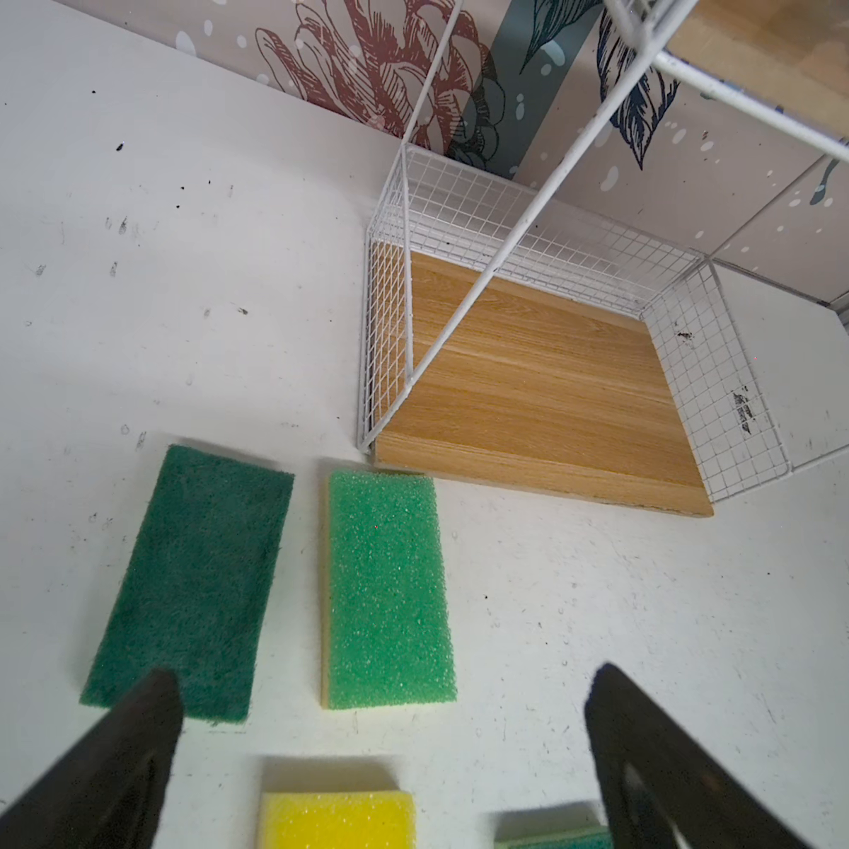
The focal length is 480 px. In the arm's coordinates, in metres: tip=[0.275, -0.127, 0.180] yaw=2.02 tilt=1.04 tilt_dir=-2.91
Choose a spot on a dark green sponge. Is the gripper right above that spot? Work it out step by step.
Dark green sponge: at (196, 574)
Spot straight below the gripper: (253, 707)
Gap right in the image ≈ -0.037 m
Gap up in the image ≈ 0.051 m
Image right, in the arm's axes = (cos(yaw), sin(yaw)) = (cos(2.02), sin(2.02)) = (-0.434, 0.901)
Image up, in the arm's axes = (-sin(yaw), cos(yaw)) = (-0.901, -0.434)
Move = gap right × image right + gap up × image up = -0.037 × (-0.434, 0.901) + 0.051 × (-0.901, -0.434) = (-0.030, -0.055) m
New position = tip + move = (0.275, -0.127) + (-0.030, -0.055) = (0.245, -0.182) m
Length of the move = √((-0.030)² + (-0.055)²) = 0.063 m
Lined up (within 0.02 m)? 0.063 ≥ 0.02, so no
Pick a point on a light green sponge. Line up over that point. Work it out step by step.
Light green sponge: at (383, 588)
Spot straight below the gripper: (253, 707)
Gap right in the image ≈ 0.060 m
Gap up in the image ≈ 0.052 m
Image right, in the arm's axes = (cos(yaw), sin(yaw)) = (cos(2.02), sin(2.02)) = (-0.434, 0.901)
Image up, in the arm's axes = (-sin(yaw), cos(yaw)) = (-0.901, -0.434)
Move = gap right × image right + gap up × image up = 0.060 × (-0.434, 0.901) + 0.052 × (-0.901, -0.434) = (-0.073, 0.031) m
New position = tip + move = (0.275, -0.127) + (-0.073, 0.031) = (0.202, -0.096) m
Length of the move = √((-0.073)² + 0.031²) = 0.079 m
Lined up already (within 0.02 m)? 0.079 ≥ 0.02, so no
